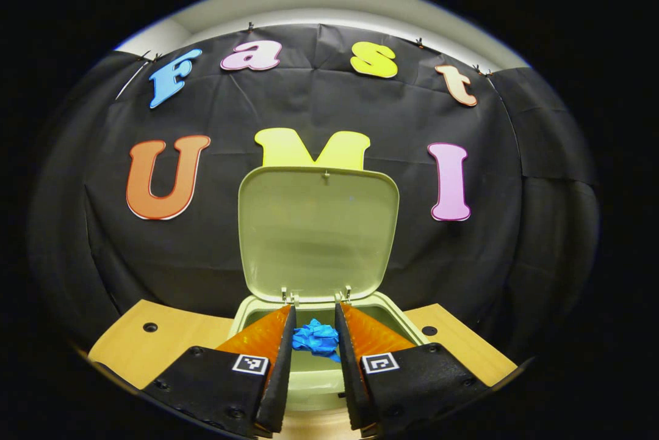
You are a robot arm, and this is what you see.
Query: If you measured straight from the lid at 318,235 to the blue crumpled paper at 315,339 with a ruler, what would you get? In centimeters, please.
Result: 12.0 centimeters
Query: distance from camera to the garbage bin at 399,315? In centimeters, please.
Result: 19.7 centimeters
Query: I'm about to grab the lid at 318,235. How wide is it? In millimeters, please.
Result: 171 millimeters
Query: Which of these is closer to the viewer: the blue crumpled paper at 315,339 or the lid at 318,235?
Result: The blue crumpled paper
